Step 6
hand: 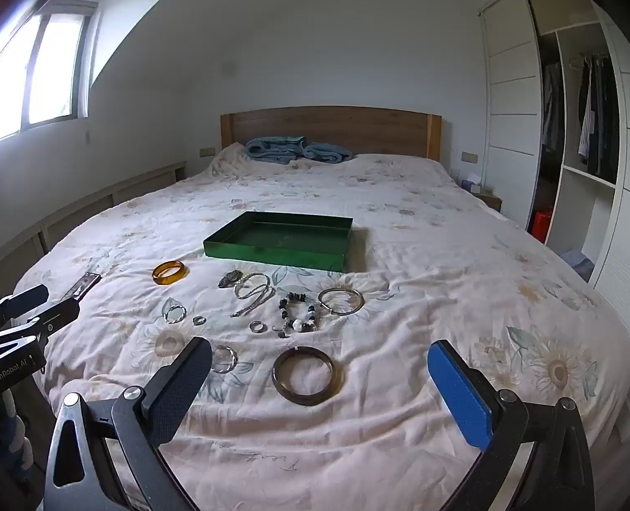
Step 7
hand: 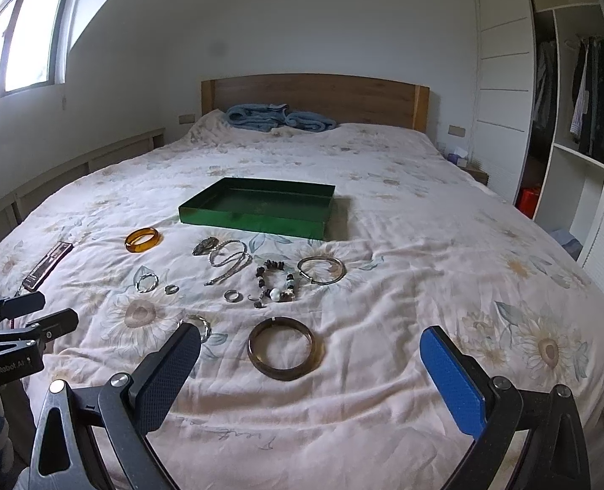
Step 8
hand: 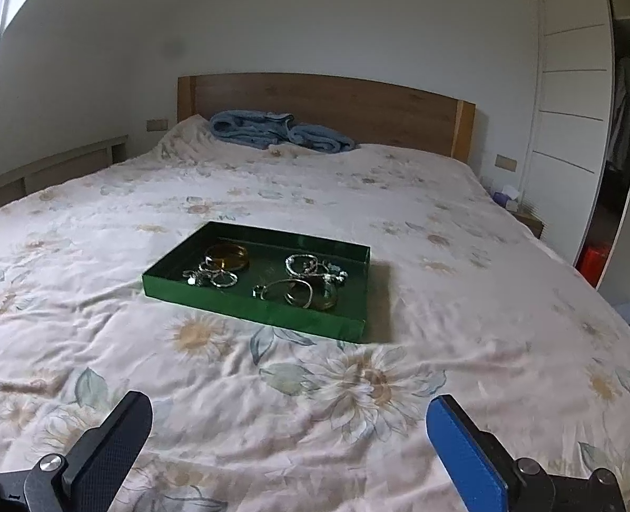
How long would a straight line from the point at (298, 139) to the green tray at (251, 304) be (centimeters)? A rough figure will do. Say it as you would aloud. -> one hundred thirty-seven centimetres
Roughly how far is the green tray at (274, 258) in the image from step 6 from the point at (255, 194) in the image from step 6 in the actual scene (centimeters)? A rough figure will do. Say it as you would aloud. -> sixty-three centimetres
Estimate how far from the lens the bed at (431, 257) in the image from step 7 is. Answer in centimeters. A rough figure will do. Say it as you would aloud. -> forty-one centimetres
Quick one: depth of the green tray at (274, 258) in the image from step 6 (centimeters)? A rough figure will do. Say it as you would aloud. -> forty-nine centimetres
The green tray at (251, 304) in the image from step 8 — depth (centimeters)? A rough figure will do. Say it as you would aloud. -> thirty-eight centimetres
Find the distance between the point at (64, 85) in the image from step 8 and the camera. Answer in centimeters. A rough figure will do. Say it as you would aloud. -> one hundred twenty-four centimetres
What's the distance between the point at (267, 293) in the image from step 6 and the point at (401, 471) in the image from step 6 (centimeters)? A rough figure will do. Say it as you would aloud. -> thirty-two centimetres
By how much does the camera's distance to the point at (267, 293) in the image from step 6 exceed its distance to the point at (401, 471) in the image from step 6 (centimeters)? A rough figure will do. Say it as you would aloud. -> twenty-five centimetres
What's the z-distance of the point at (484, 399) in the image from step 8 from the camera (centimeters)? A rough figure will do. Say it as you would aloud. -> thirty centimetres
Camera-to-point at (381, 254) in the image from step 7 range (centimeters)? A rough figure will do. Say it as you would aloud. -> forty-two centimetres
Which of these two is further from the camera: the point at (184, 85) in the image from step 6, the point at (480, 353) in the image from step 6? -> the point at (184, 85) in the image from step 6
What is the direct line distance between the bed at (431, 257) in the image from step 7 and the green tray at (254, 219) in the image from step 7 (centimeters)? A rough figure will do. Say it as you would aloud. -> thirty-two centimetres
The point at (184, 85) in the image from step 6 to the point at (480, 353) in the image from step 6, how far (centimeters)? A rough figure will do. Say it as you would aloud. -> two hundred seventy-nine centimetres
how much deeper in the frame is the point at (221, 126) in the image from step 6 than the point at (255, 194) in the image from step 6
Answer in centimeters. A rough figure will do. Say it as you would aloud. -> ninety-one centimetres
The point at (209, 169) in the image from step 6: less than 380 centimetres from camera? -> yes
